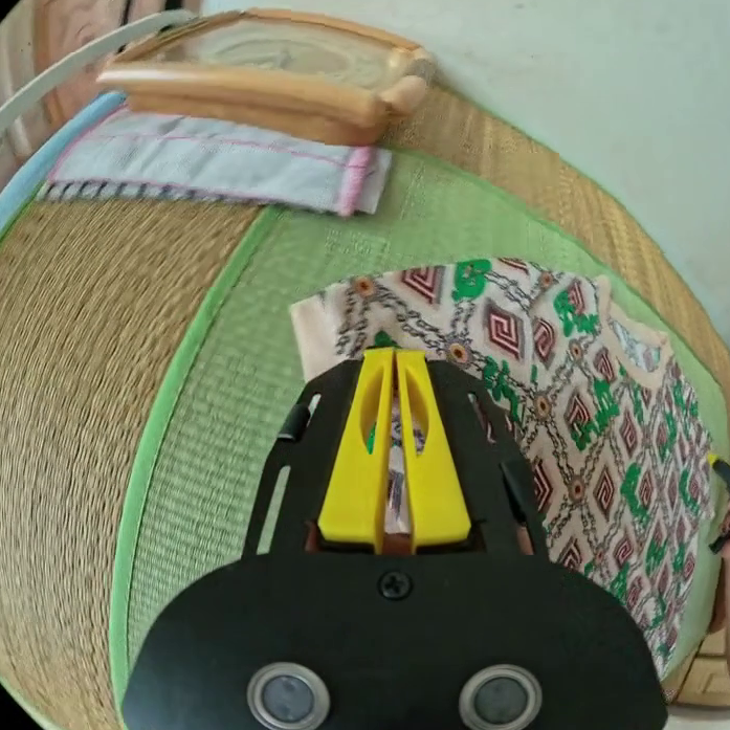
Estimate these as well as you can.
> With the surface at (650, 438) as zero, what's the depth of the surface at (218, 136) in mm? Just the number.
-41
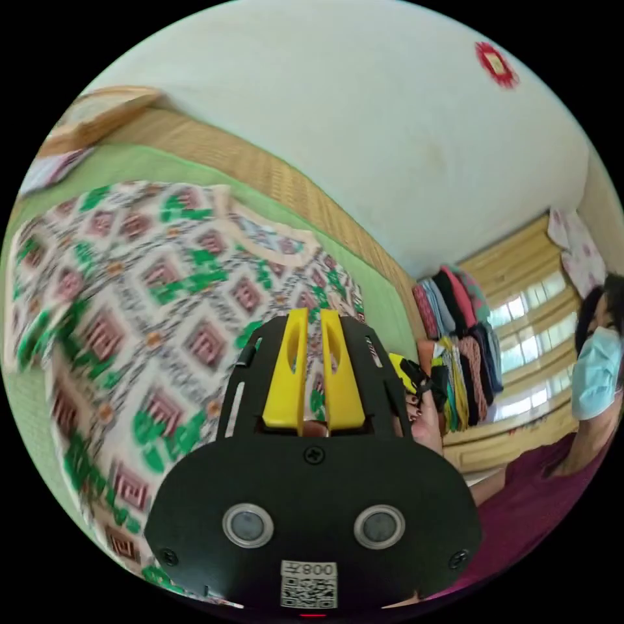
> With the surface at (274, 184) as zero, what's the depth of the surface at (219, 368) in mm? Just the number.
-225
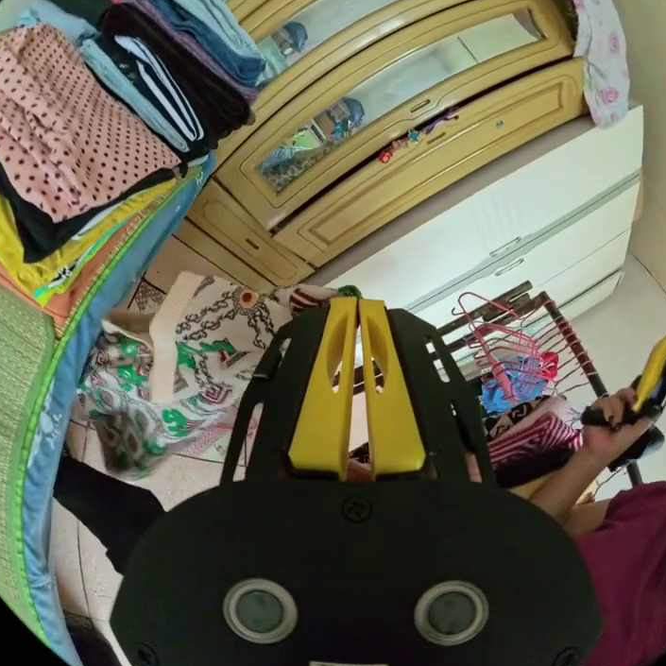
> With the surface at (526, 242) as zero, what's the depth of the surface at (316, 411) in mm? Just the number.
-1517
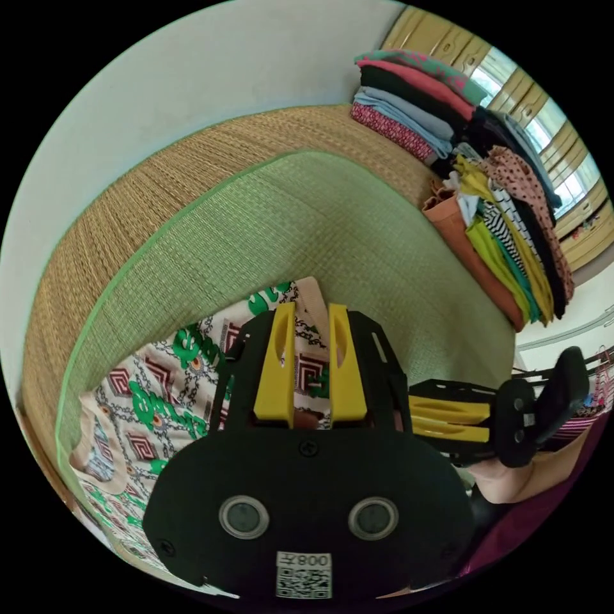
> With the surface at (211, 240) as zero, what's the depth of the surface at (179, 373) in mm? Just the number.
-40
